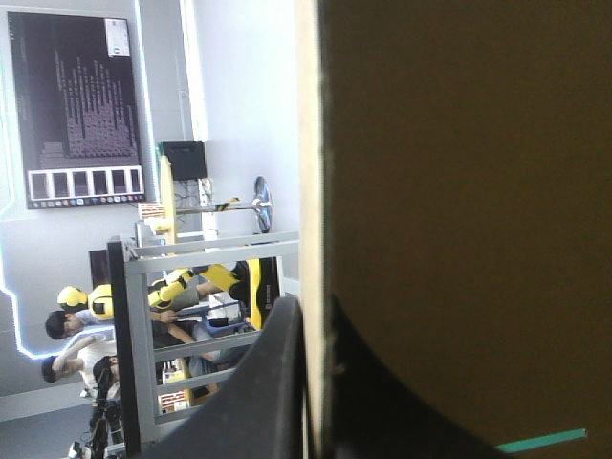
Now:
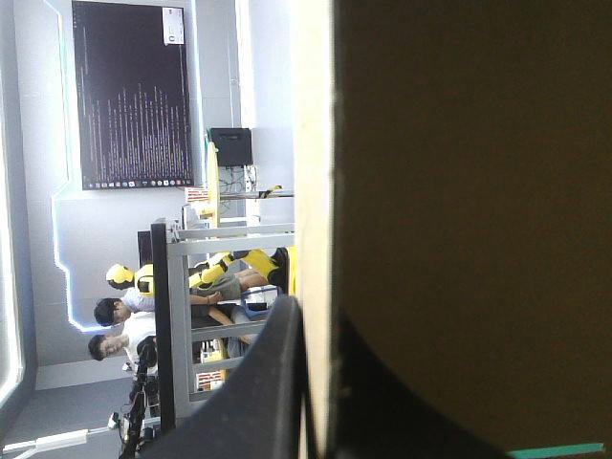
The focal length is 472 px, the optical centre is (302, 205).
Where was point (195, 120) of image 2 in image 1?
[145, 134]
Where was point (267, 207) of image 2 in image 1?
[224, 221]
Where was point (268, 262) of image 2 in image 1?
[228, 276]
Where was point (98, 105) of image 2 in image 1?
[40, 121]
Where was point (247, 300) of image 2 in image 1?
[208, 317]
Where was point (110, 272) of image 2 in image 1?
[62, 294]
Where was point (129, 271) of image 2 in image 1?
[82, 292]
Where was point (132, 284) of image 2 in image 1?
[86, 306]
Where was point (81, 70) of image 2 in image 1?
[21, 85]
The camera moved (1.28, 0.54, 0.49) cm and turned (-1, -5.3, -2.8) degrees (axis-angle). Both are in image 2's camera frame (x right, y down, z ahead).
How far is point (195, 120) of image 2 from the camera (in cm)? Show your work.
Match in image 1: (145, 134)
Lens distortion: small
Without the rotation = (145, 134) rotated by (1, 5.3, 2.8) degrees = (196, 121)
Shift in x = 196 − 195 = 1 px, too small to triangulate
Estimated depth ≈ 455.1 cm
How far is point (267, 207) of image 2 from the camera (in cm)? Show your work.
Match in image 1: (224, 221)
Lens distortion: small
Without the rotation = (224, 221) rotated by (1, 5.3, 2.8) degrees = (268, 210)
Shift in y = 210 − 207 = 3 px, too small to triangulate
Estimated depth ≈ 386.7 cm
